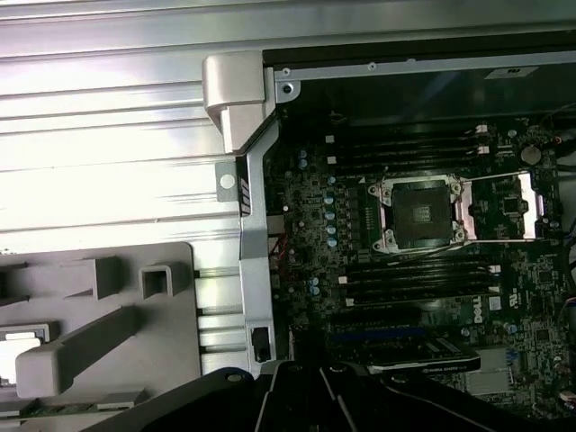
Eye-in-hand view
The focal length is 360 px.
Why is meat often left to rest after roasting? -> Resting lets the juices settle back into the meat so it stays moist when cut.
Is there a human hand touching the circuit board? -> No, there is no human hand in view.
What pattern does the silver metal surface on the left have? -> Long parallel grooves
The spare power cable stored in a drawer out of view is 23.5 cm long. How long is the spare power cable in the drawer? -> The spare power cable is 23.5 cm long.
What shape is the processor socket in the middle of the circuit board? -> Square
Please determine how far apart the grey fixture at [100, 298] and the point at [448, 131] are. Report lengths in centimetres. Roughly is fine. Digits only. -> 37
